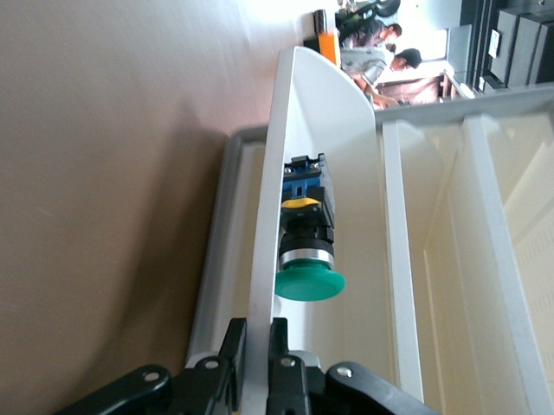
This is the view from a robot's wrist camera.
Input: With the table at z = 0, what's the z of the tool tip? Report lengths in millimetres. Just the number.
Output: 83
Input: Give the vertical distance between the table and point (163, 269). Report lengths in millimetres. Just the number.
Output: 0
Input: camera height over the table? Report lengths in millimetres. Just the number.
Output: 139
